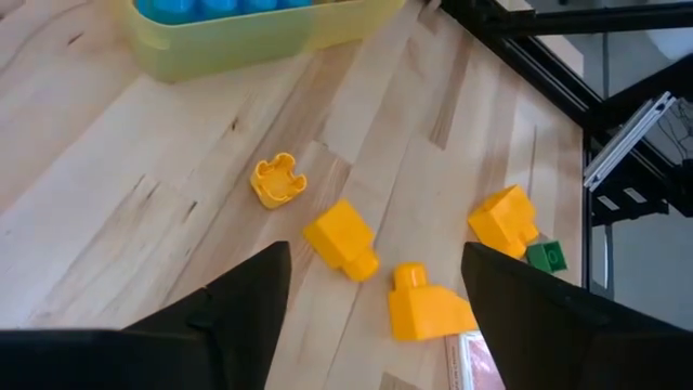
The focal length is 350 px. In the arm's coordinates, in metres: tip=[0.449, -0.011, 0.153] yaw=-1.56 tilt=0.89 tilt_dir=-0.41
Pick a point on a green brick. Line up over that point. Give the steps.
Green brick: pixel (545, 254)
Spot straight below the gripper: (259, 316)
Gap right in the image ~ 0.290 m
Gap up in the image ~ 0.075 m
Image right, in the arm's axes = (cos(yaw), sin(yaw)) = (cos(-1.56), sin(-1.56)) = (0.011, -1.000)
Image up, in the arm's axes = (-sin(yaw), cos(yaw)) = (1.000, 0.011)
Move = gap right * image right + gap up * image up = 0.290 * (0.011, -1.000) + 0.075 * (1.000, 0.011) = (0.078, -0.289) m
Goal = tip + move = (0.449, -0.011) + (0.078, -0.289) = (0.527, -0.300) m
Distance to move = sqrt(0.078**2 + (-0.289)**2) = 0.299 m
Already lined up (within 0.02 m)? 0.299 >= 0.02, so no
